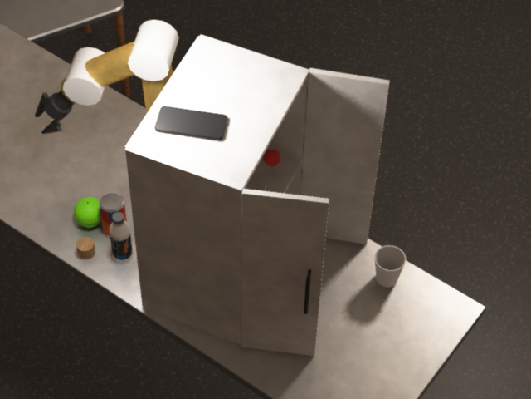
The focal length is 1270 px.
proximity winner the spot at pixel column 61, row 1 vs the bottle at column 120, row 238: The bottle at column 120, row 238.
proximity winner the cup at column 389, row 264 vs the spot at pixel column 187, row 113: The spot at pixel column 187, row 113.
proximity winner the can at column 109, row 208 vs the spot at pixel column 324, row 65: The can at column 109, row 208.
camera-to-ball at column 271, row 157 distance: 3.11 metres.
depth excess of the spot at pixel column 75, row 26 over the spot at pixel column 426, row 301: 1.04 metres.
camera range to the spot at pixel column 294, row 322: 3.07 metres.
